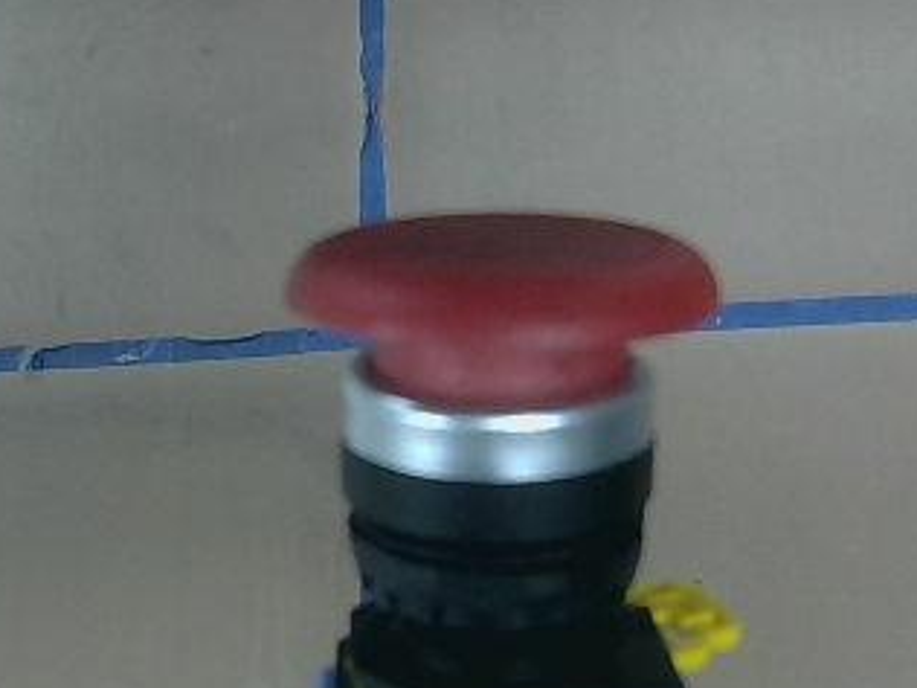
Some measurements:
Query: The red cap length?
Result: 0.038 meters
Query: What distance separates the red cap from the camera?
Result: 0.121 meters
